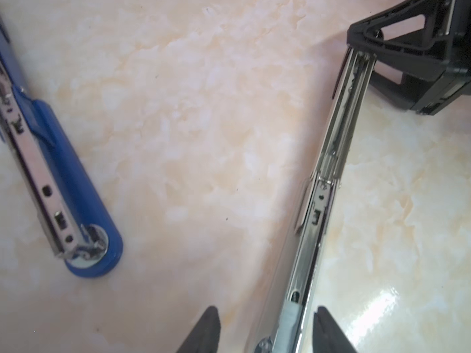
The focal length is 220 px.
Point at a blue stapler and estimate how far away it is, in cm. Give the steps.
Location: (81, 232)
Edges: (7, 145), (56, 118)
Size in the image = sqrt((56 - 7)^2 + (145 - 118)^2) = 56 px
Real size ≈ 4.2 cm
Distance from the camera = focal length * real size / size in the image = 220 * 4.2 / 56 = 16.5 cm
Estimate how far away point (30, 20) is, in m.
0.22
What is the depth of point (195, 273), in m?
0.17
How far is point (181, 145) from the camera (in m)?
0.20
